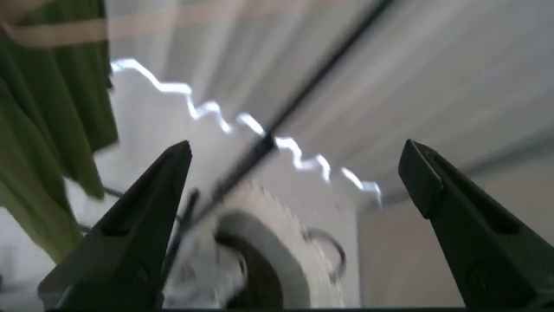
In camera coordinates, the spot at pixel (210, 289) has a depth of 51 centimetres.
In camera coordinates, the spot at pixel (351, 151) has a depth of 143 centimetres.
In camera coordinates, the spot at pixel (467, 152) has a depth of 127 centimetres.
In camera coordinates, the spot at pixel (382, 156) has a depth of 142 centimetres.
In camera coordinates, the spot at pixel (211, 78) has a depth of 117 centimetres.
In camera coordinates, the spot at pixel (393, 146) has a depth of 134 centimetres.
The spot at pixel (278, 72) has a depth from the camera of 113 centimetres.
